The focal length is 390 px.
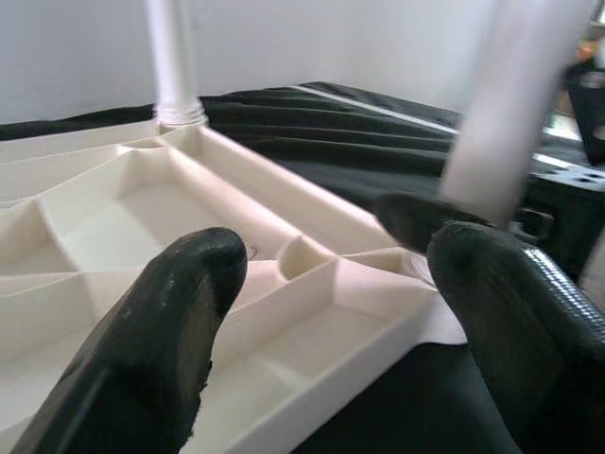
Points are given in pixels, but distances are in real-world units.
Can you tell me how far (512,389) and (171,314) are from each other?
0.061 m

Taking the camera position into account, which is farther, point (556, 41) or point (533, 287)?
point (556, 41)

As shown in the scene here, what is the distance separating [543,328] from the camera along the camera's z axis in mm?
62

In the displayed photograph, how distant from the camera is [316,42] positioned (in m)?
0.819

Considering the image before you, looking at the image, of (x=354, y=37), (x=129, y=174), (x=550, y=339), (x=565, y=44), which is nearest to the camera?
(x=550, y=339)

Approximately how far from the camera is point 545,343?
61mm

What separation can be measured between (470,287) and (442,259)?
1.1cm

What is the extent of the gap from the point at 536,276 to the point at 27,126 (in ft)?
1.909

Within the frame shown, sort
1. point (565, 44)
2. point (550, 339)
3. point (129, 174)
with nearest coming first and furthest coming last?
1. point (550, 339)
2. point (565, 44)
3. point (129, 174)

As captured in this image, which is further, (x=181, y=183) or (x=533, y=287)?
(x=181, y=183)

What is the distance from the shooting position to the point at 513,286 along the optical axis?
2.70 inches

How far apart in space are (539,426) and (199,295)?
62 millimetres

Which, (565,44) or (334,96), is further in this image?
(334,96)

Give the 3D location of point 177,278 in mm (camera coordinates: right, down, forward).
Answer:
(-23, 9, 69)

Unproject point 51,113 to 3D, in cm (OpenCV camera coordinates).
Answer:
(-33.3, -14.7, 49.7)

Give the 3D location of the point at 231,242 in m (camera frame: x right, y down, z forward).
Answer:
(-0.018, 0.004, 0.090)

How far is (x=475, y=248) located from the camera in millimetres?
80

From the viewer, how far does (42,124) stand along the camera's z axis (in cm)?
48.8

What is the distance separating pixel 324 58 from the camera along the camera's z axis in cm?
84.0

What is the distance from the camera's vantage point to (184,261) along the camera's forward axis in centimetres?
7.3

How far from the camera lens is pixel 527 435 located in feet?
0.217

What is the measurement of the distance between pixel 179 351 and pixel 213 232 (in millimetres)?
35
